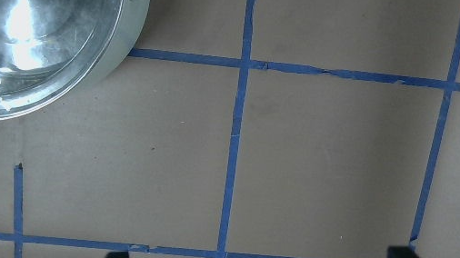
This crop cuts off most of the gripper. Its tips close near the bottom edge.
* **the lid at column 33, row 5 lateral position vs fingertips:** 18 centimeters left
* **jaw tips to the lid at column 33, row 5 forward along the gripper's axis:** 22 centimeters
